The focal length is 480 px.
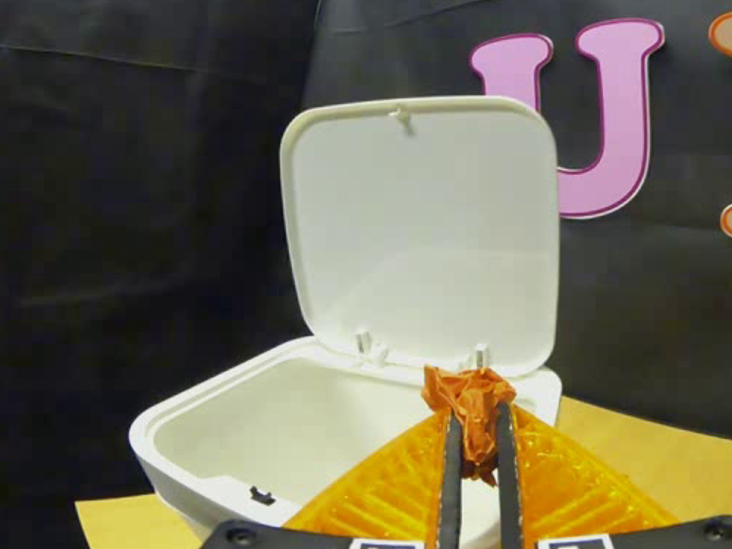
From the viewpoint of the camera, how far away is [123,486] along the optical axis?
1.04 m

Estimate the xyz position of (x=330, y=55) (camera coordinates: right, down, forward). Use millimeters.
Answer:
(-98, -559, 998)

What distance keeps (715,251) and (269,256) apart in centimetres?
85.3

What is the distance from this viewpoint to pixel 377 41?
0.87 metres

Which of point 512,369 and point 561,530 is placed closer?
point 561,530

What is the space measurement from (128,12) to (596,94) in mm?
957

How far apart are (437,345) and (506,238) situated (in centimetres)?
9.1

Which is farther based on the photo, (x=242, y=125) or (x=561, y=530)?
(x=242, y=125)

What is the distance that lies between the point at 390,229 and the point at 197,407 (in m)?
0.17

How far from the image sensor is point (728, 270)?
0.48m

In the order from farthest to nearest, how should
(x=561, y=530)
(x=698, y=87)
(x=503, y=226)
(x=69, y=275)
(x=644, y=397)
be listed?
(x=69, y=275)
(x=644, y=397)
(x=698, y=87)
(x=503, y=226)
(x=561, y=530)

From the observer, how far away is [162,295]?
3.156ft

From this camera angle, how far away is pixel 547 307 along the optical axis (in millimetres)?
250

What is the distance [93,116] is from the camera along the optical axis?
2.881ft

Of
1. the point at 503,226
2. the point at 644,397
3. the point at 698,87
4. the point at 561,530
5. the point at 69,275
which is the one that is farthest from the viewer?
the point at 69,275

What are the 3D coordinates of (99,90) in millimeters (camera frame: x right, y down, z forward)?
(-602, -421, 860)

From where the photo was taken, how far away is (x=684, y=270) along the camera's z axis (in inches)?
20.64

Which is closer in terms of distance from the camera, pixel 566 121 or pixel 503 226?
pixel 503 226

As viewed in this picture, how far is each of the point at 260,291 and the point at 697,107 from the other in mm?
887

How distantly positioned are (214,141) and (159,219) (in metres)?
0.21

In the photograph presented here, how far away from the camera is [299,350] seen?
13.16 inches

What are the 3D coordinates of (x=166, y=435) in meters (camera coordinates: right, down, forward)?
(-0.113, 0.100, 0.236)

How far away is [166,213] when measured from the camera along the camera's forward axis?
894 millimetres
